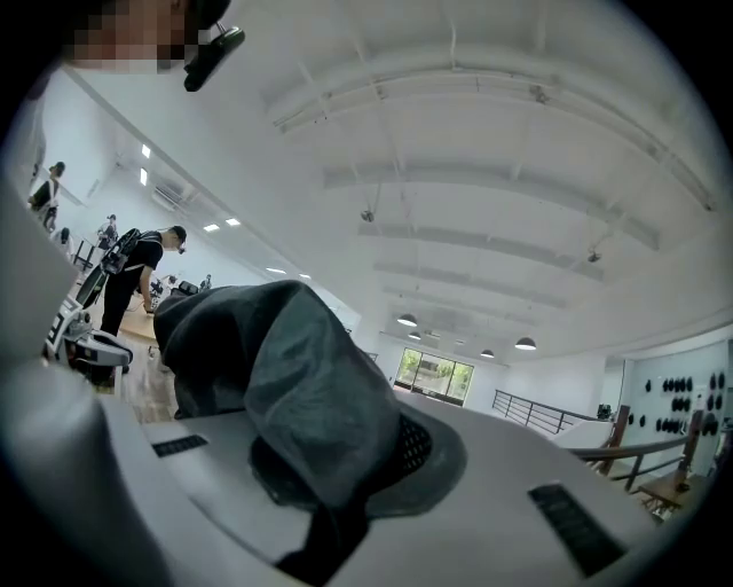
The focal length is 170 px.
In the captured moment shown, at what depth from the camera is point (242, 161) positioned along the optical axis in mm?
1406

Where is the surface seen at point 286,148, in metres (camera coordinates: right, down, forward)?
(-1.103, -2.081, 1.803)

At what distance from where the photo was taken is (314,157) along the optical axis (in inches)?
83.47

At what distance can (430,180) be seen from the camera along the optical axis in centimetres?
191.6

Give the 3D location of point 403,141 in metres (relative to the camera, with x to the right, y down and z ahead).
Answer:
(0.444, -1.915, 1.641)

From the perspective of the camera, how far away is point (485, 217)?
7.614 ft

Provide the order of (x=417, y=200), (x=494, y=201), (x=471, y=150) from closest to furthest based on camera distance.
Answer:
(x=471, y=150) → (x=494, y=201) → (x=417, y=200)

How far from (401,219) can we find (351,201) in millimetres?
1013

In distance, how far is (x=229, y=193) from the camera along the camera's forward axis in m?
1.44

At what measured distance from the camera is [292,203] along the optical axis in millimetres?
2270

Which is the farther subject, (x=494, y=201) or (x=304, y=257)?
(x=304, y=257)

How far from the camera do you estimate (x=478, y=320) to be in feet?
17.19

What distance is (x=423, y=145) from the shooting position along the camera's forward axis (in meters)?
1.61

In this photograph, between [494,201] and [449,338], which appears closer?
[494,201]

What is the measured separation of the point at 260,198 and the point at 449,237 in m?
3.18

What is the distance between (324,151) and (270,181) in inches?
34.86

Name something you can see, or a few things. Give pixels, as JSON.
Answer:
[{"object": "garment", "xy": [286, 377]}]

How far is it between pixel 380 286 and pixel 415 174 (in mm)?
4194
